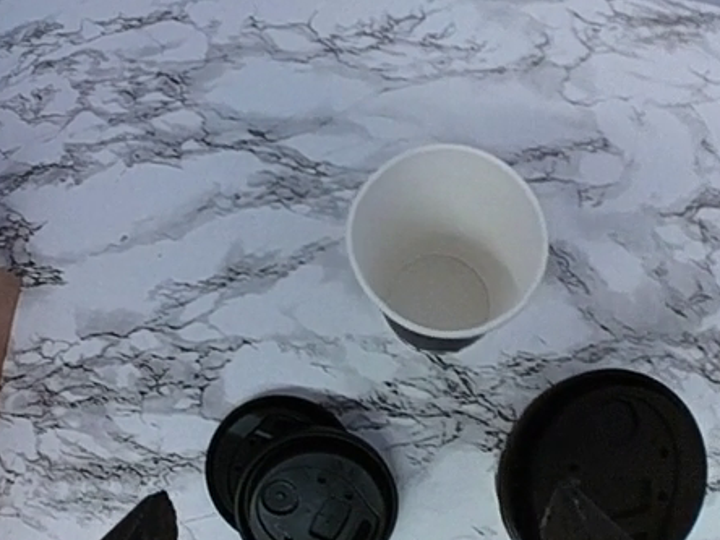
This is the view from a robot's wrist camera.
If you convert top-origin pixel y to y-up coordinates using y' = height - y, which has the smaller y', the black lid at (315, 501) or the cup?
the black lid

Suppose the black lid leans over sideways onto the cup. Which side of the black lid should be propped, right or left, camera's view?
right

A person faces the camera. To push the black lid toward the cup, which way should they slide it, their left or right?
left

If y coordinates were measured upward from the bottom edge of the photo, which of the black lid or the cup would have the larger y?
the cup

